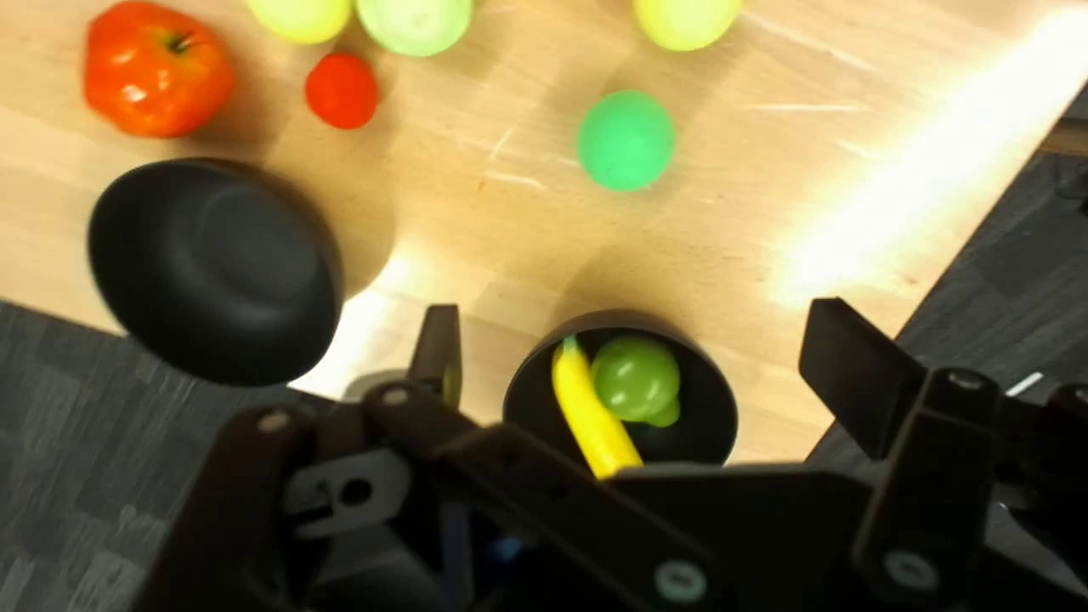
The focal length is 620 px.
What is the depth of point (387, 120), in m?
0.43
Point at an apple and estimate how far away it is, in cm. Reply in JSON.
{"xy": [157, 71], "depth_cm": 37.1}
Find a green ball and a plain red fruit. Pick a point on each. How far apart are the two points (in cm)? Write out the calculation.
Green ball: pixel (626, 141), depth ≈ 37.8 cm
Plain red fruit: pixel (342, 90), depth ≈ 38.8 cm
Offset in the image plane ≈ 17.9 cm
Depth offset = 38.8 − 37.8 = 1.0 cm
Distance = √(offset in the image plane² + depth offset²) = √(17.9² + 1.0²) = 17.9 cm
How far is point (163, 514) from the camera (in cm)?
168.2
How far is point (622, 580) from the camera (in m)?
0.07
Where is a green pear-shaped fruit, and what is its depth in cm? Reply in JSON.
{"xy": [637, 381], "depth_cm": 44.5}
